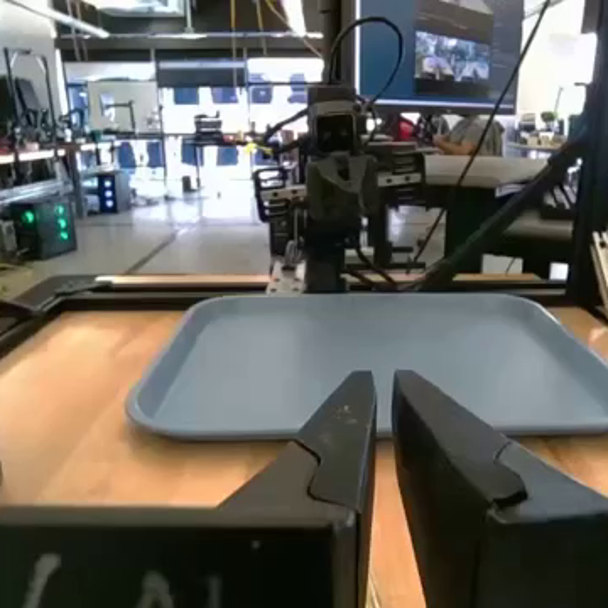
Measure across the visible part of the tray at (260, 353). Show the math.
Physical span ≈ 43.8 cm
Edge pixels: (150, 369), (604, 362)
Apparent span = √((604 - 150)² + (369 - 362)²) = 454 px
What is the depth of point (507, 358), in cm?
59.5
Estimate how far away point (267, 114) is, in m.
5.31
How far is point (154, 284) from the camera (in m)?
0.82
